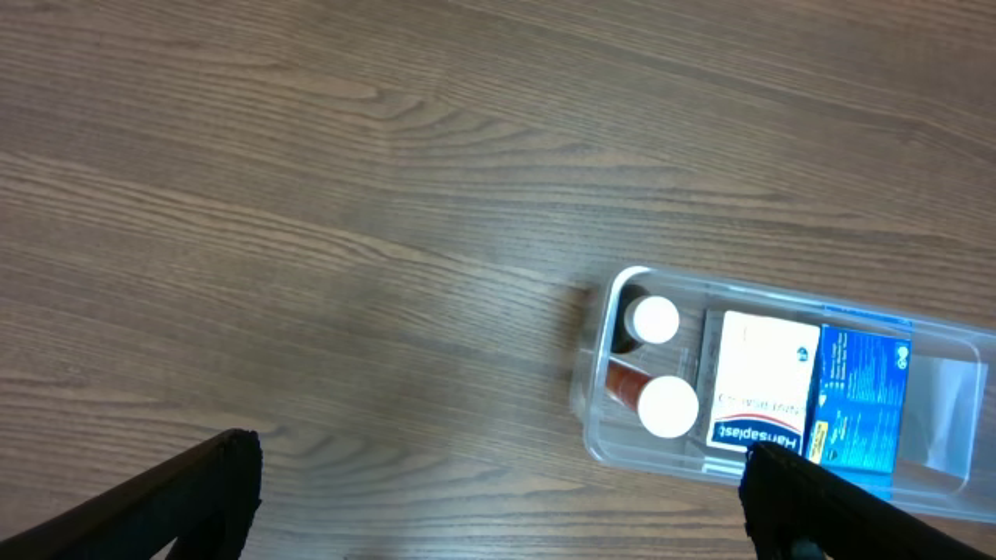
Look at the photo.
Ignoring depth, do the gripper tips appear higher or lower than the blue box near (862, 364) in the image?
lower
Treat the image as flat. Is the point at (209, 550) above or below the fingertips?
below
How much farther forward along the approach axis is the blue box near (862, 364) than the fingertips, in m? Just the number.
0.263
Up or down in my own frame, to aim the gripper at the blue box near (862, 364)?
down
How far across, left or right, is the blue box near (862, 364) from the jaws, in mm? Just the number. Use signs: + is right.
+293
